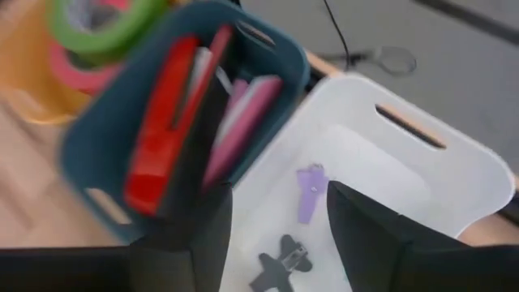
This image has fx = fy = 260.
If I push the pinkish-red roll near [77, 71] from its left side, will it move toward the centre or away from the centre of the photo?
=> toward the centre
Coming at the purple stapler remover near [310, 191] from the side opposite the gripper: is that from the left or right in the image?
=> right
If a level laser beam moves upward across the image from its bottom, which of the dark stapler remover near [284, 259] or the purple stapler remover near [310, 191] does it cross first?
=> the dark stapler remover
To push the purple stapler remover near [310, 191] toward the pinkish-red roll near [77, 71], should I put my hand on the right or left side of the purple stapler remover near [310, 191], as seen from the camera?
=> right
